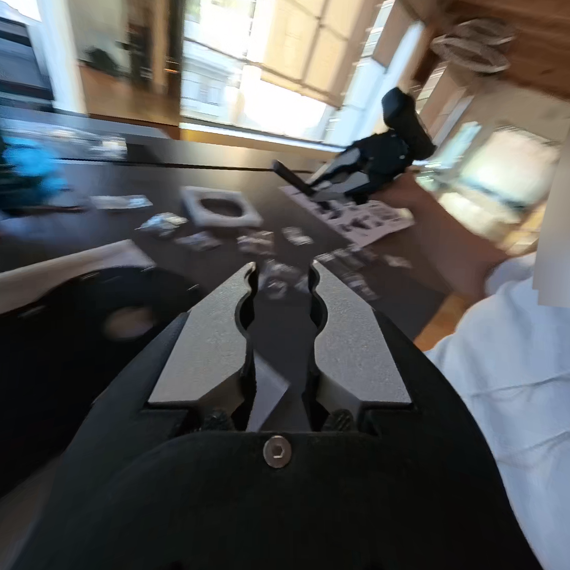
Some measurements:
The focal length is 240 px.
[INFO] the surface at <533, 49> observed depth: 430 centimetres
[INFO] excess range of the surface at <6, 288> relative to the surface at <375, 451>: 17 centimetres
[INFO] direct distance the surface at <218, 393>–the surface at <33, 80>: 258 centimetres
